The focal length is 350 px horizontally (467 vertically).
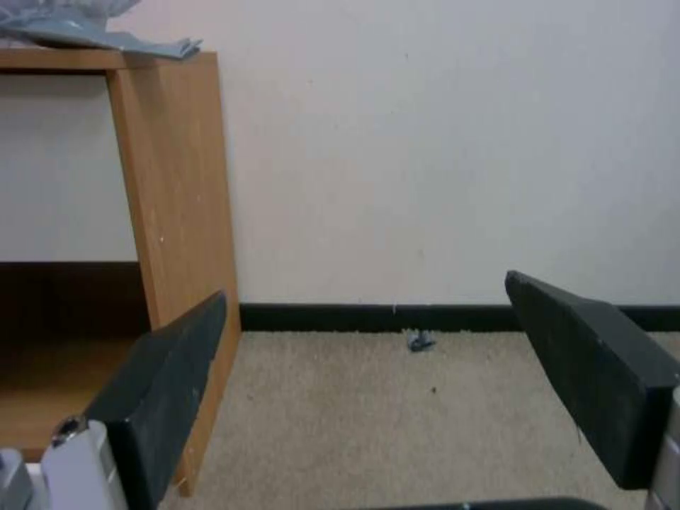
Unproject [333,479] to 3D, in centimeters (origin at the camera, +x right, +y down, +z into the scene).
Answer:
(-1.2, 26.8, 54.7)

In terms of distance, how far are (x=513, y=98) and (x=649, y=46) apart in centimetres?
26.6

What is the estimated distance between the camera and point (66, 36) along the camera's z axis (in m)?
0.340

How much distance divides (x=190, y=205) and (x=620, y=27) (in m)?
0.824

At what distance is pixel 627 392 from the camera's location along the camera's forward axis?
0.247ft

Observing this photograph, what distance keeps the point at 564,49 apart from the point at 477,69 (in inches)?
6.80

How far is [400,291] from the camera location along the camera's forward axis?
0.845 m

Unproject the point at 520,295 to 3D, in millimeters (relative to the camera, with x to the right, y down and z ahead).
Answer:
(61, 10, 117)

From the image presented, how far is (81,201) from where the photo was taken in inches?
14.87

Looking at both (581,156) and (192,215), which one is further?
(581,156)

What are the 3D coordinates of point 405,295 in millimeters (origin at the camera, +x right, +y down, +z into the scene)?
(158, 73, 851)

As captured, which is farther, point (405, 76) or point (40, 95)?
point (405, 76)

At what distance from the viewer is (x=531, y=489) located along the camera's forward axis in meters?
0.547

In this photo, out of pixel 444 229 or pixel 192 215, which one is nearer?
pixel 192 215

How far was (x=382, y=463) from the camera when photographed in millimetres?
574

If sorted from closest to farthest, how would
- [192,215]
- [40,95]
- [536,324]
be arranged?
[536,324]
[40,95]
[192,215]

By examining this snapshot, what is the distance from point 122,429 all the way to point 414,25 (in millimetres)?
698

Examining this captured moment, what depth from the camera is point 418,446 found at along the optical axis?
1.981 feet

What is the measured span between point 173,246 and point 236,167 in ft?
0.958

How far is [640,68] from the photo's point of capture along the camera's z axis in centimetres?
68.8

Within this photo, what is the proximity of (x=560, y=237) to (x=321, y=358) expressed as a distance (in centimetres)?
59.8

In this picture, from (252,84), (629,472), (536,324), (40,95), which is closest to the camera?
(629,472)

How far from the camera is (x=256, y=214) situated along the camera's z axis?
0.762 metres
